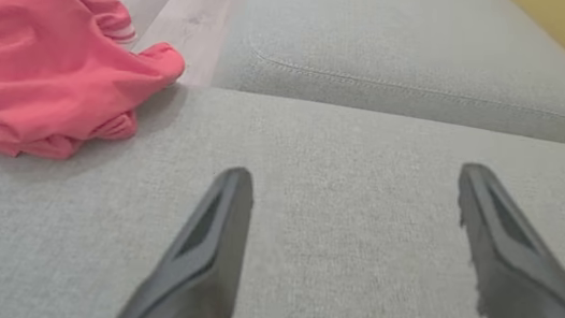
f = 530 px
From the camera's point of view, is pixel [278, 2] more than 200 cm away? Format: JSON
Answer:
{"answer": false}
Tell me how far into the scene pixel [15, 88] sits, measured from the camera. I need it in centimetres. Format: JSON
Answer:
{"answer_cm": 33.0}
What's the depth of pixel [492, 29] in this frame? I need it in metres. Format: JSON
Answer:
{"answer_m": 0.767}
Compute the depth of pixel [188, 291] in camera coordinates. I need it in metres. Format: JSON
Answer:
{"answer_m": 0.081}
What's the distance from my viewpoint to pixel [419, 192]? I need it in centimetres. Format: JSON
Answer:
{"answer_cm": 34.9}
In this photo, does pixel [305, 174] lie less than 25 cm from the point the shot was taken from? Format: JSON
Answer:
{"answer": false}
